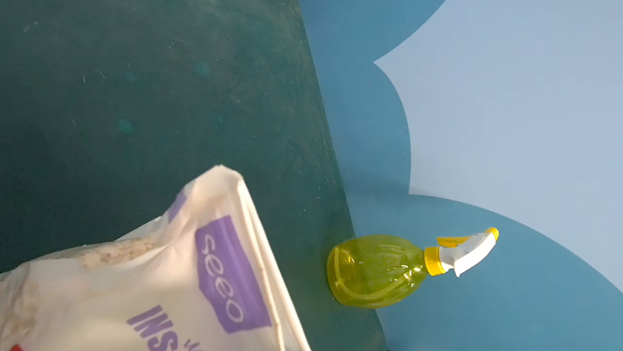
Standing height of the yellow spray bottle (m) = 0.170
